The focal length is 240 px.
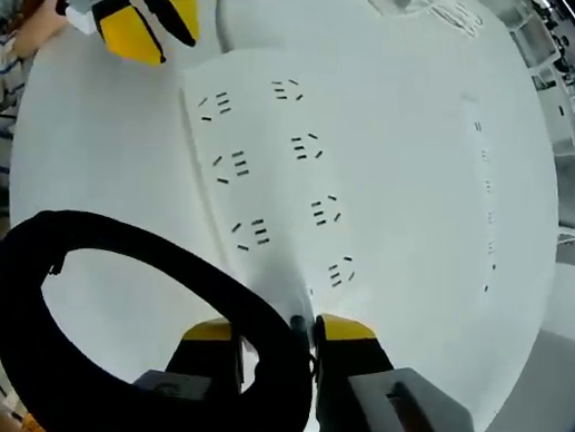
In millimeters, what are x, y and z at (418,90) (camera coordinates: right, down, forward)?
(157, -149, 220)

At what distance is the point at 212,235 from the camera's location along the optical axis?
181 mm

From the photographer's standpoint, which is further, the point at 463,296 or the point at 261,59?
the point at 463,296

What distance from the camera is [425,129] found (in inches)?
8.76

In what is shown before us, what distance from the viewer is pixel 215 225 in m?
0.181

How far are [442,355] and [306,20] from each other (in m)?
0.487

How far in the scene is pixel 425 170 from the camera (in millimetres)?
223

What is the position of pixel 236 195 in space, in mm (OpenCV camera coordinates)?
(-37, -15, 166)

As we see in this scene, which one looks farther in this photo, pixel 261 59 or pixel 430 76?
pixel 430 76

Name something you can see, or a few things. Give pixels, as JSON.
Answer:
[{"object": "black cable", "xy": [93, 239]}]

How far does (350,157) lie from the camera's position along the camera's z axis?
195 millimetres

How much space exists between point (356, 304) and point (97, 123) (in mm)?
300

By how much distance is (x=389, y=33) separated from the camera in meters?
0.213

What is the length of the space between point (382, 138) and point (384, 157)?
0.063 ft

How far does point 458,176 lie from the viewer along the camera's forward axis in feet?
0.768

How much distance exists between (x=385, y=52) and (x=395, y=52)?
17 mm

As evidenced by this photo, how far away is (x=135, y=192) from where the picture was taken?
0.165 meters

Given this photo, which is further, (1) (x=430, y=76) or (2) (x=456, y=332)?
(2) (x=456, y=332)
